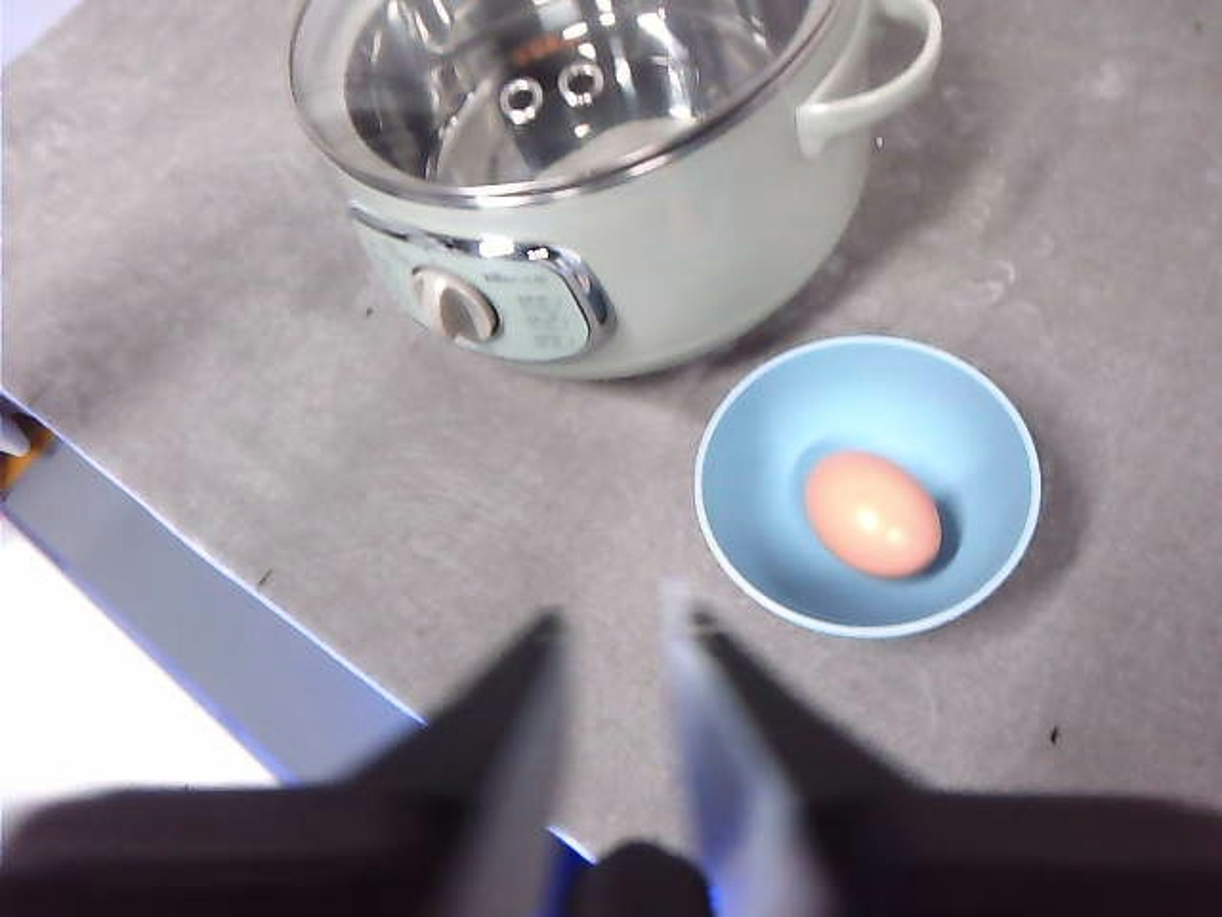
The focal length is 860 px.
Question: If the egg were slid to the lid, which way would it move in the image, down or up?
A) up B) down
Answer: A

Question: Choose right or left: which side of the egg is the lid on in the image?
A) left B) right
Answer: A

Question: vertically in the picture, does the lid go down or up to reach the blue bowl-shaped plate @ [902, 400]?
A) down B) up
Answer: A

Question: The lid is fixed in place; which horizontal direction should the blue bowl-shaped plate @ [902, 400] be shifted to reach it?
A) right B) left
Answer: B

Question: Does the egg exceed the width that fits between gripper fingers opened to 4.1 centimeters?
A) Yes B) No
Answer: A

